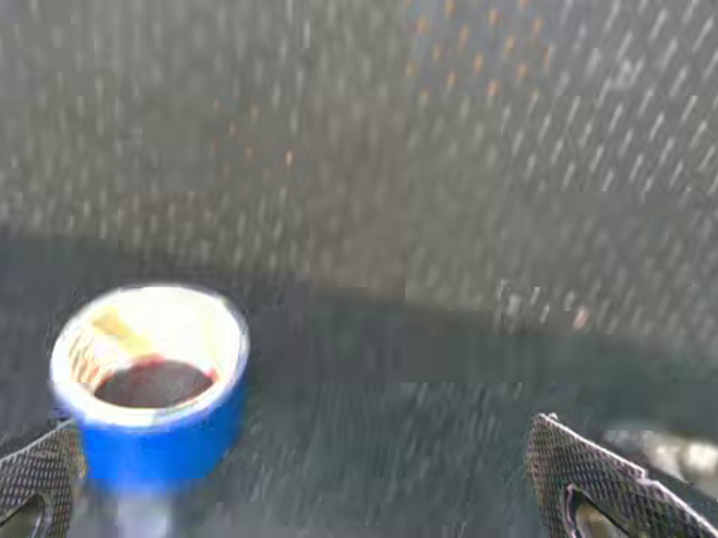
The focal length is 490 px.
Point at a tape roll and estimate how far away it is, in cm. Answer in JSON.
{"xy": [154, 447], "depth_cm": 20.4}
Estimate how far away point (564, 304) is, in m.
0.362
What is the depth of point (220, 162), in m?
0.334
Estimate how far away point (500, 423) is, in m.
0.286
